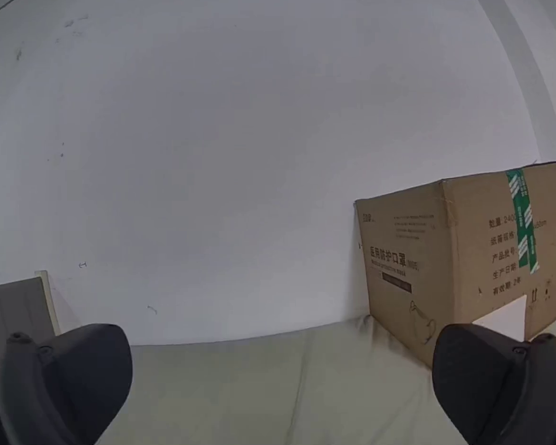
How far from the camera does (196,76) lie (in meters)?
1.088

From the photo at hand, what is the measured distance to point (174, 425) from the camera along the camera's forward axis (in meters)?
0.511

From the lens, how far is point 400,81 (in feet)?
3.707

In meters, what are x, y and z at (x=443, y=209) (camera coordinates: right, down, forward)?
(0.360, -0.022, 0.519)

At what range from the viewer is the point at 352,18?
111.6 cm

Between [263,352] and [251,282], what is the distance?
0.293 metres

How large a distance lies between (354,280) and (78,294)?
1287 mm

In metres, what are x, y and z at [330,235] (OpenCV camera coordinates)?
(0.217, 0.056, 1.115)

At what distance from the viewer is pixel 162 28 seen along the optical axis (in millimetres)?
1078

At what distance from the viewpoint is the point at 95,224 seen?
1.054 metres

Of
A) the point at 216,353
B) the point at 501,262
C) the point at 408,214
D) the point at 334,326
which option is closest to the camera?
the point at 501,262

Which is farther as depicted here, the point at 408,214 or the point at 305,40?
the point at 305,40

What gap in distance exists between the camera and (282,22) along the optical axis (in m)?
1.108

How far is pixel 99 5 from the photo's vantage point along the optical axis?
105.8cm

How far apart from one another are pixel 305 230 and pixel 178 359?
2.366 ft

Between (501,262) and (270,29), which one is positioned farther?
(270,29)

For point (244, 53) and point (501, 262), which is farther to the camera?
point (244, 53)

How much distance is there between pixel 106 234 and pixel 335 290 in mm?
1041

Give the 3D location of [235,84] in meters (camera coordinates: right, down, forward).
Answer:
(-0.194, -0.615, 1.097)

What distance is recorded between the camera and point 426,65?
113.3 centimetres

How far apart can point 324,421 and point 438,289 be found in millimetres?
404

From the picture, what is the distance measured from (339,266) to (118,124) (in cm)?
119.5

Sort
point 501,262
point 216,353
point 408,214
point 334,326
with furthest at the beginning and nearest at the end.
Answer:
point 334,326 → point 216,353 → point 408,214 → point 501,262
